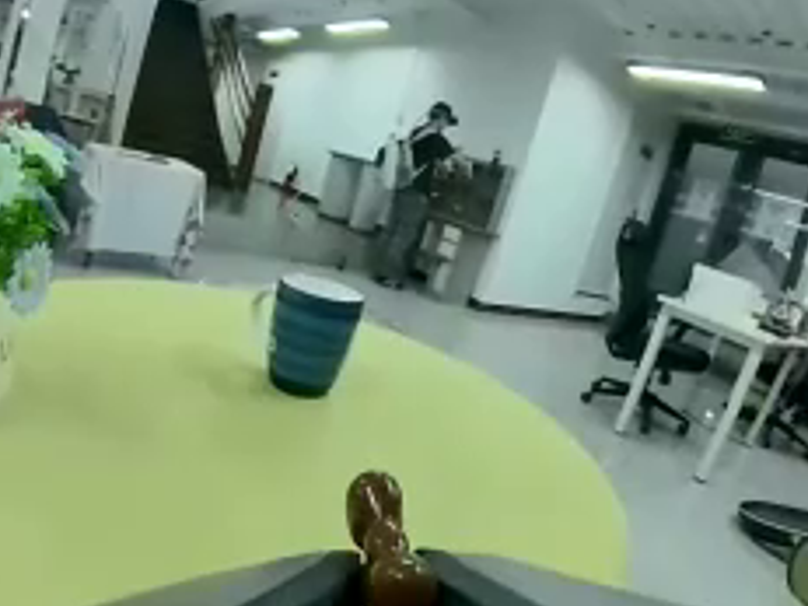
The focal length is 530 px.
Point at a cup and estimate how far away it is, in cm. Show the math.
Pixel: (313, 338)
Opposite edges: (269, 325), (351, 346)
Apparent span = sqrt((351 - 269)**2 + (346 - 325)**2) = 85 px
True span ~ 7.3 cm
Depth = focal length * true span / apparent span = 530 * 7.3 / 85 = 45.5 cm
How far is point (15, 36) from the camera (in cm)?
293.9
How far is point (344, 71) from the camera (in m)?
5.66
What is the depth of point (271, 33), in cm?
568.6
